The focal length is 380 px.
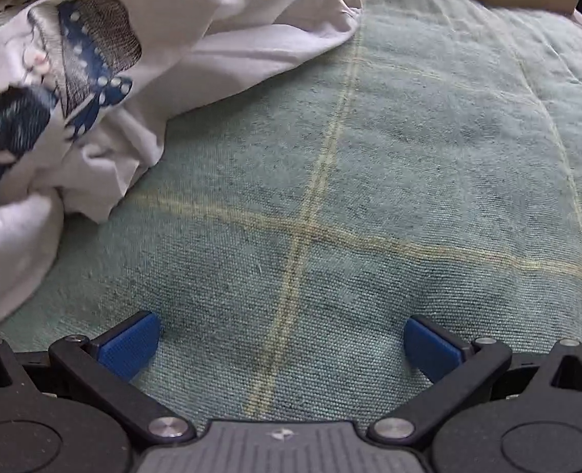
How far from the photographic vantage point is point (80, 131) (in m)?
0.14

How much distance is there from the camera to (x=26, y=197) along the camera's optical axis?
13.4cm

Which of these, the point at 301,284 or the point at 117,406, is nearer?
the point at 117,406

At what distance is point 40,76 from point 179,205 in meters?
0.09

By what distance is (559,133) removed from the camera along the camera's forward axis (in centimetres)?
21.7

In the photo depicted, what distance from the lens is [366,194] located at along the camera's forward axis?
0.589 ft

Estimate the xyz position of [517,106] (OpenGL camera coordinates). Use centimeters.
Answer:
(16.7, 9.4, -23.2)

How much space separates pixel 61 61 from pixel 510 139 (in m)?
0.25

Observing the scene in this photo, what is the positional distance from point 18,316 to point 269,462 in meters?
0.15

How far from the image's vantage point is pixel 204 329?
0.467 ft

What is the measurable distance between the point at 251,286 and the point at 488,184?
13.7cm

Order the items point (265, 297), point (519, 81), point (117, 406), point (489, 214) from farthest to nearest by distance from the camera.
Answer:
point (519, 81)
point (489, 214)
point (265, 297)
point (117, 406)

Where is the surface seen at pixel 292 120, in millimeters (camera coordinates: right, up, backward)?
(1, 65, -208)

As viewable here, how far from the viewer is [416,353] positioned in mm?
125

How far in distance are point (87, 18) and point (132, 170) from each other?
3.18 inches

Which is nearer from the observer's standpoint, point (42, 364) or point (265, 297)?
point (42, 364)

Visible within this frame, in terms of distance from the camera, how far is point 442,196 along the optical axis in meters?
0.18

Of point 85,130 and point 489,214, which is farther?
point 489,214

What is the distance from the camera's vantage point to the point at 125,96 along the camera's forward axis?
157 mm

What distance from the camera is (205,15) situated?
0.567 ft

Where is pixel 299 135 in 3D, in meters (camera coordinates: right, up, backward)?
(0.005, 0.055, -0.201)

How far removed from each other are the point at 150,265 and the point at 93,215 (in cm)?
4.1

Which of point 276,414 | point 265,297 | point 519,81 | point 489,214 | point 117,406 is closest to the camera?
point 117,406
